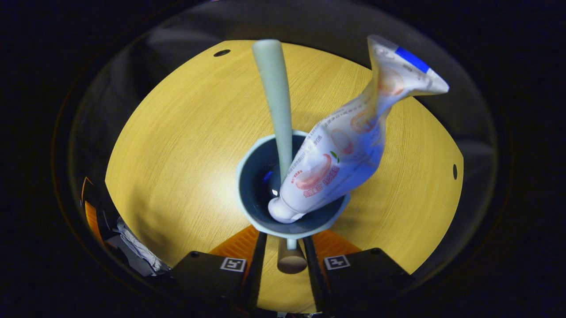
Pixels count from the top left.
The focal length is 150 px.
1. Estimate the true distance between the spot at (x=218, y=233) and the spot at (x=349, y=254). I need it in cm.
15.7 cm.
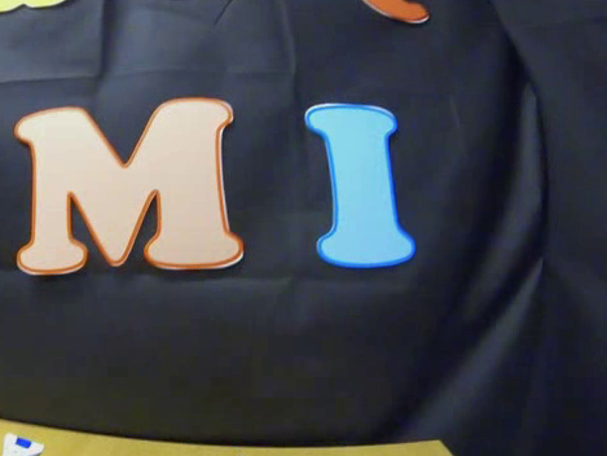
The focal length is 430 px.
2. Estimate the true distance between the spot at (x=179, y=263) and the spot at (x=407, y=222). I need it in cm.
38.0 cm.
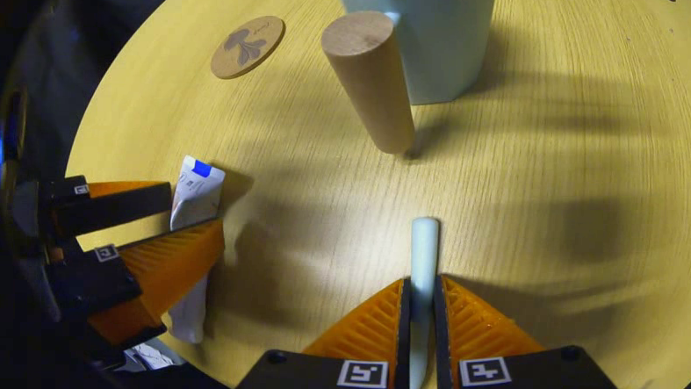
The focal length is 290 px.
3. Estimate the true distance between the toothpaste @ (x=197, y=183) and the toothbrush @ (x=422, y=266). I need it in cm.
13.4 cm.
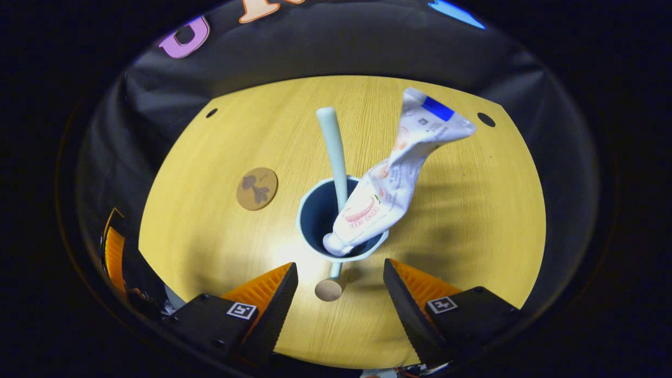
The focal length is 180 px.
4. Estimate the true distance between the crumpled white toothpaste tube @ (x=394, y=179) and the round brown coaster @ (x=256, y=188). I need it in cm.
21.7 cm.
